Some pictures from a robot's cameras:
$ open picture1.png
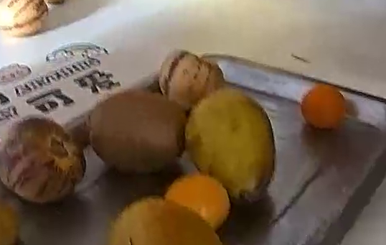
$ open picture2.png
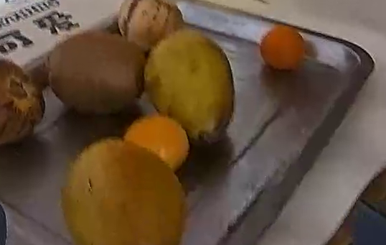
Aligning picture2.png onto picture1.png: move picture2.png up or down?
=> down
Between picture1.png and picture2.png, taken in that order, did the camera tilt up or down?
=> down
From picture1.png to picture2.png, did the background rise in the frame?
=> yes
